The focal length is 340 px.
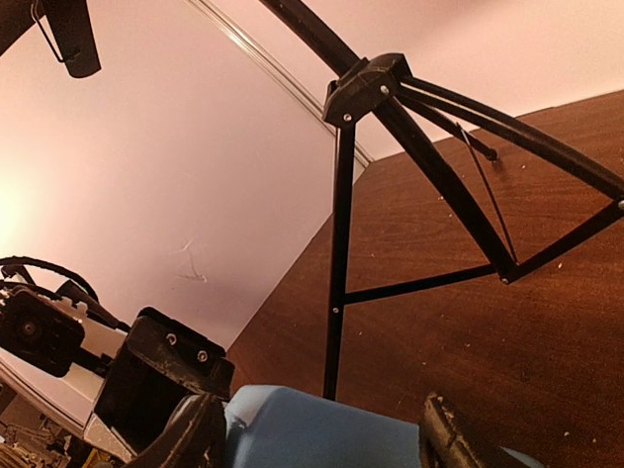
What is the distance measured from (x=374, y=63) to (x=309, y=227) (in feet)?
2.192

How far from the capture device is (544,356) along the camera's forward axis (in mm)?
206

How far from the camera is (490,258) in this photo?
0.258 metres

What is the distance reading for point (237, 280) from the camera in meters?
0.762

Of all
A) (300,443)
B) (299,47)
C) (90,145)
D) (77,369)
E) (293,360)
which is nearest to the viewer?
(300,443)

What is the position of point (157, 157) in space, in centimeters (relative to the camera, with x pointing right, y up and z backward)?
(-34.9, 17.2, -69.3)

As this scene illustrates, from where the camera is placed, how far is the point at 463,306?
0.313 metres

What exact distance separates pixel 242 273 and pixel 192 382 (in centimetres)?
64.9

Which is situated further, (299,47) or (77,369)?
(299,47)

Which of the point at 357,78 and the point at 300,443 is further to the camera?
the point at 357,78

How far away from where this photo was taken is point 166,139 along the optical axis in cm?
70.2

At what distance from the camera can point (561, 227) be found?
27.0 centimetres

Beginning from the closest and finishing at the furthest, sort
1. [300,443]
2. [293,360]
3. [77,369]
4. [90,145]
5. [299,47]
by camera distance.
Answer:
1. [300,443]
2. [77,369]
3. [293,360]
4. [90,145]
5. [299,47]

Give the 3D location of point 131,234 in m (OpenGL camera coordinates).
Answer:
(-0.397, -0.003, -0.665)

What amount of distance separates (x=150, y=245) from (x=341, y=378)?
51.9 cm

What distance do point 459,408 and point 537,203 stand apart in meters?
0.235

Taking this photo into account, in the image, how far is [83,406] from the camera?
0.593 meters

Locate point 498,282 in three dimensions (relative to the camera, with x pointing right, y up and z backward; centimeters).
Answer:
(18.5, -4.8, -29.5)

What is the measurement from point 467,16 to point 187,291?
76.1 cm

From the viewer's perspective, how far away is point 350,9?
20.83 inches

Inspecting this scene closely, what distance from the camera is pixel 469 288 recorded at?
32.2 centimetres

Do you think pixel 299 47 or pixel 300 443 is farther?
pixel 299 47

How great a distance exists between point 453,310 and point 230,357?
0.498 meters
